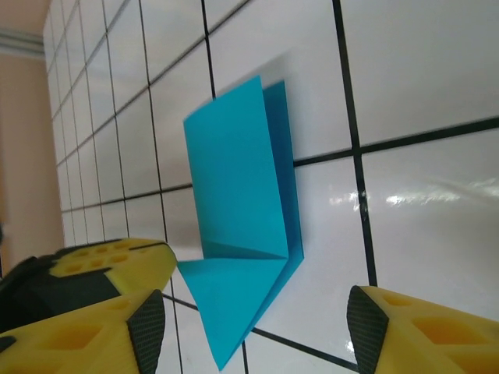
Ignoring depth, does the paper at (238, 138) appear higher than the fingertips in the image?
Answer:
Yes.
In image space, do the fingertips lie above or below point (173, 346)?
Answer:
Above.
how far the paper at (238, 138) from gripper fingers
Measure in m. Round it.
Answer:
0.11 m.
